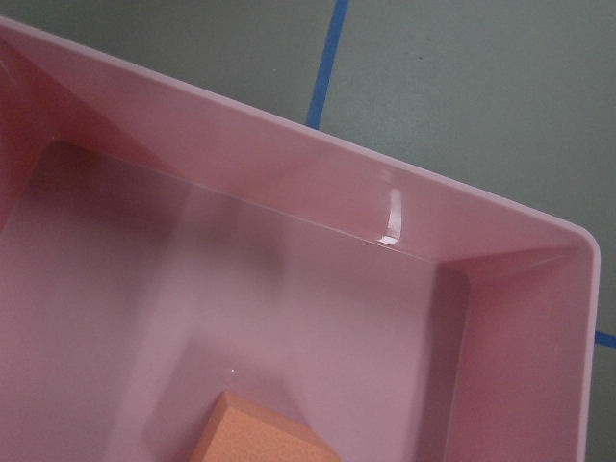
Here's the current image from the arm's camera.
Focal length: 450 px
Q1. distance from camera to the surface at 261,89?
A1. 0.325 m

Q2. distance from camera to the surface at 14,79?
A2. 0.221 m

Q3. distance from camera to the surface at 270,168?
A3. 0.252 m

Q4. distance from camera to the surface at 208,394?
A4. 0.267 m

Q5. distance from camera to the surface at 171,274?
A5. 0.278 m

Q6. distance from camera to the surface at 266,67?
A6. 0.330 m

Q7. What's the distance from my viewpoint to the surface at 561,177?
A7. 0.372 m

